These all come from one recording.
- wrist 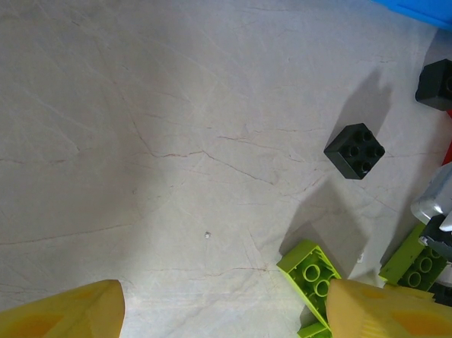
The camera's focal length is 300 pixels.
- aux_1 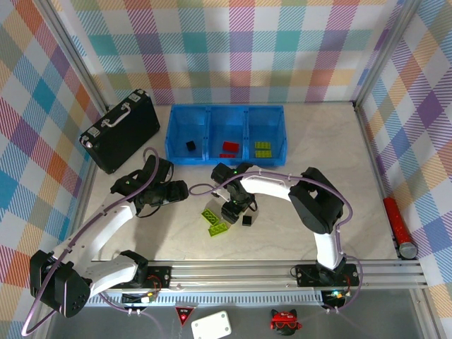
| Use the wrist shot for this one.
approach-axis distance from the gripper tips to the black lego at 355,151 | 142 mm |
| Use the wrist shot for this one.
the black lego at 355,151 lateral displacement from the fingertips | Right 99 mm |
